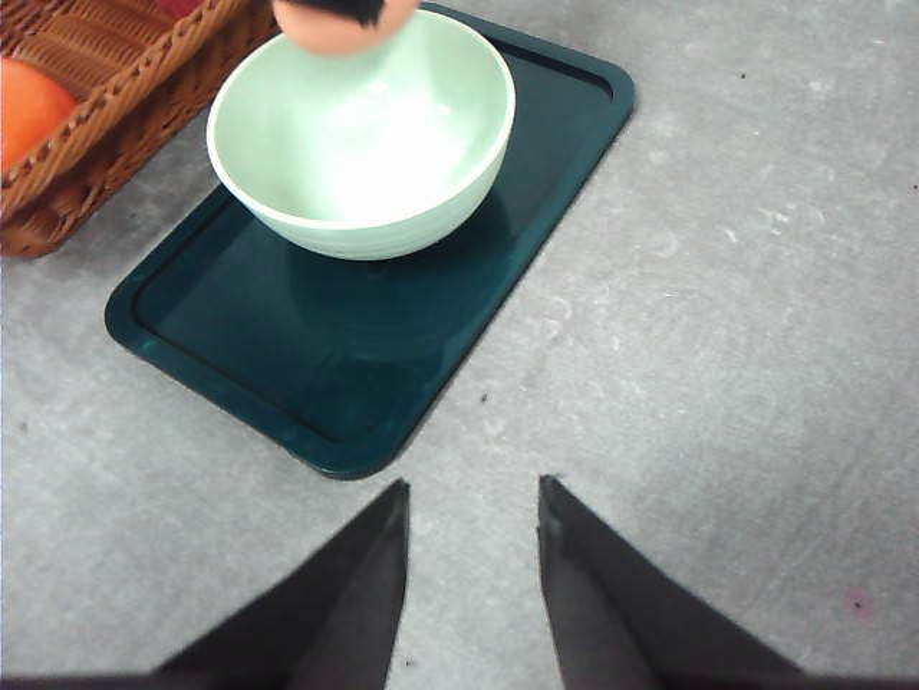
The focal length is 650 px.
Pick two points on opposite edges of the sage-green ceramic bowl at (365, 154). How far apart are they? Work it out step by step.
True span ≈ 12.6 cm
Opposite edges: (214, 167), (512, 115)
Span in the image = √((512 - 214)² + (167 - 115)²) = 303 px
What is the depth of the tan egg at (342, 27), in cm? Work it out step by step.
True span ≈ 4.5 cm
Opposite edges: (280, 27), (401, 27)
Span in the image = 401 - 280 = 121 px
Distance from the camera = focal length × true span / span in the image = 650 × 4.5 / 121 = 24.2 cm
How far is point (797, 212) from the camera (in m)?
0.316
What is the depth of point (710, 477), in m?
0.260
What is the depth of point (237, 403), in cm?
27.8
